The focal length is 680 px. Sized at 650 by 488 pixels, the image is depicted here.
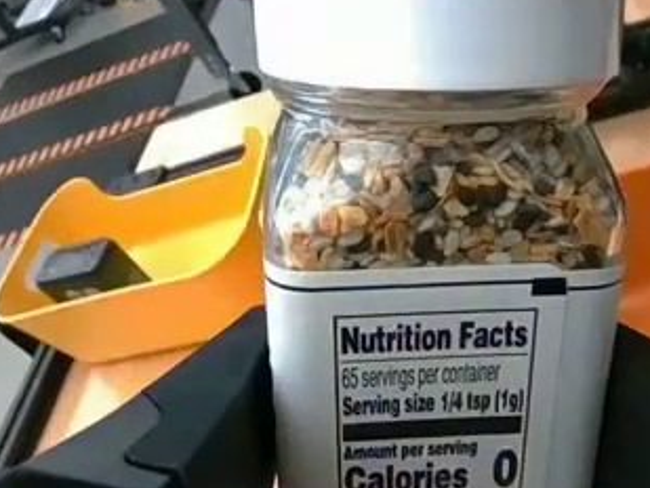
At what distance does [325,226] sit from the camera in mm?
73

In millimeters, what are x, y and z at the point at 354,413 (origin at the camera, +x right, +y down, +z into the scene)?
(3, 19, 78)

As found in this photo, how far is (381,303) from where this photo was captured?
0.242ft

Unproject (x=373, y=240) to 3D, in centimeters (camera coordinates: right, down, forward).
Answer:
(0.5, 0.0, 7.2)

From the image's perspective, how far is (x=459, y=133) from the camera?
0.07 meters

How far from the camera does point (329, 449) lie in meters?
0.08

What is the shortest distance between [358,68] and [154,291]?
0.37 metres

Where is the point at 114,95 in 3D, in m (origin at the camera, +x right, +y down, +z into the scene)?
(-0.912, -0.648, 3.004)

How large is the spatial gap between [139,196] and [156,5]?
10.863ft

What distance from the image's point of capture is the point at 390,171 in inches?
2.81

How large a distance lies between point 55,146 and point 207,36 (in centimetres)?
98.5

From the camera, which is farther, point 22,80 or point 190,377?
point 22,80

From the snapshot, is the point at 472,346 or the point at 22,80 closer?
the point at 472,346

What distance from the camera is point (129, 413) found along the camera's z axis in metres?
0.07

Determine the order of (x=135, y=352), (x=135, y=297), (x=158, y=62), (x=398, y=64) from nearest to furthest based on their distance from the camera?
(x=398, y=64) → (x=135, y=297) → (x=135, y=352) → (x=158, y=62)

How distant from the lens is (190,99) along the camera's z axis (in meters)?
2.65

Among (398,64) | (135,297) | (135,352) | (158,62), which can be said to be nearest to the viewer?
(398,64)

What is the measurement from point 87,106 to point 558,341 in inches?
126.55

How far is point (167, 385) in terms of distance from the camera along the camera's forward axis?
0.252 feet

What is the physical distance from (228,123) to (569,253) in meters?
0.61

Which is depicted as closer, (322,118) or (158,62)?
(322,118)

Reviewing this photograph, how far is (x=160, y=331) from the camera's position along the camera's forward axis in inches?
18.11

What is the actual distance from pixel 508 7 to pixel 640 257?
0.31m
